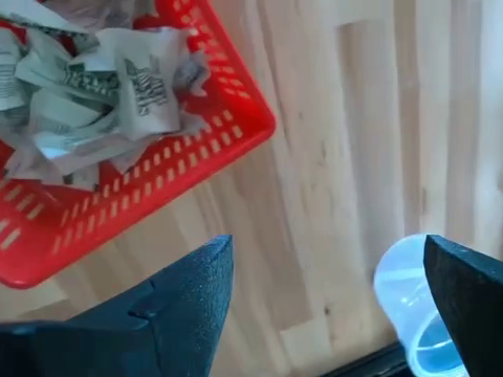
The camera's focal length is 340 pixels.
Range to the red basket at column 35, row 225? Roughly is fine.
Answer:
Around 19 cm.
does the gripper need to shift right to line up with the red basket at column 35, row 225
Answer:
No.
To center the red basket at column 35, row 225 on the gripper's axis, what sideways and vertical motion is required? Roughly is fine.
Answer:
16 cm to the left, 3 cm down.
